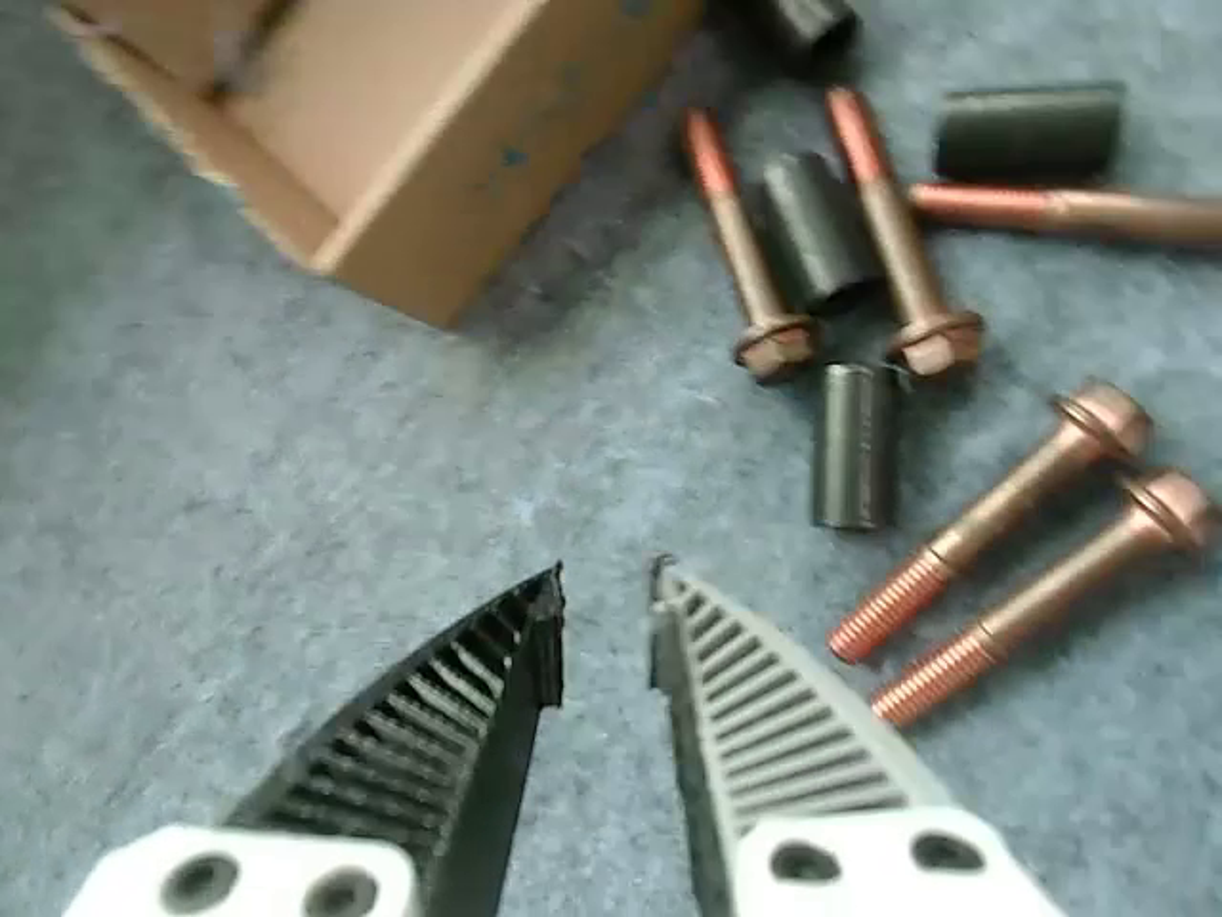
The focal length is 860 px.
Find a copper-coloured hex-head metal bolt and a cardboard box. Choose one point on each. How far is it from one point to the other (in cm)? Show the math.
Copper-coloured hex-head metal bolt: pixel (1104, 425), depth ≈ 15.8 cm
Cardboard box: pixel (363, 132), depth ≈ 25.5 cm
Difference across the image ≈ 18.6 cm
Depth difference = 25.5 − 15.8 = 9.7 cm
Total distance = √(difference across the image² + depth difference²) = √(18.6² + 9.7²) = 21.0 cm
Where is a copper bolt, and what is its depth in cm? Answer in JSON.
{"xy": [936, 342], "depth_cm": 17.3}
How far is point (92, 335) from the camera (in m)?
0.291
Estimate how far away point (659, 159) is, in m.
0.219
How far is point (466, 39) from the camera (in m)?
0.245
